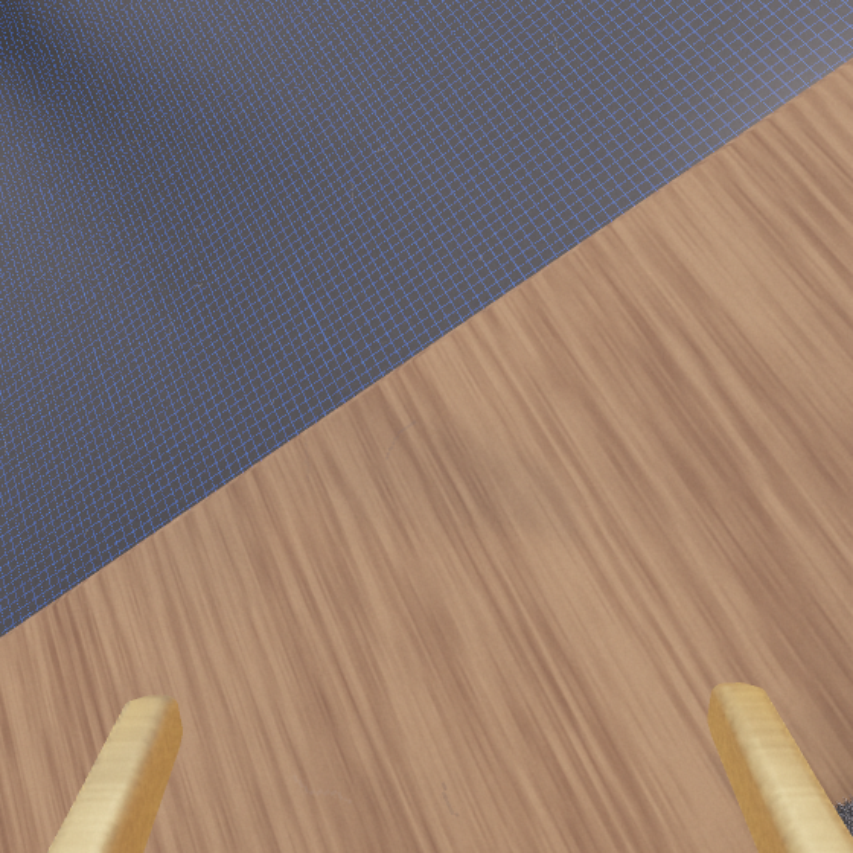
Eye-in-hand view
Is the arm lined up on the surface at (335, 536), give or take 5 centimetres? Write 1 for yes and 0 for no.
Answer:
1
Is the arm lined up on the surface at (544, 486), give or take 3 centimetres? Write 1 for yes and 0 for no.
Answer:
1
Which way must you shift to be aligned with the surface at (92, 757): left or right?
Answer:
left
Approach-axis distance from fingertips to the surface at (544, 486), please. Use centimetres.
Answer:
around 4.9 centimetres
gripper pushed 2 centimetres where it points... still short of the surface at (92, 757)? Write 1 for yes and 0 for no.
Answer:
1
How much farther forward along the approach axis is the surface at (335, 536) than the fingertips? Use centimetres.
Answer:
around 5.6 centimetres
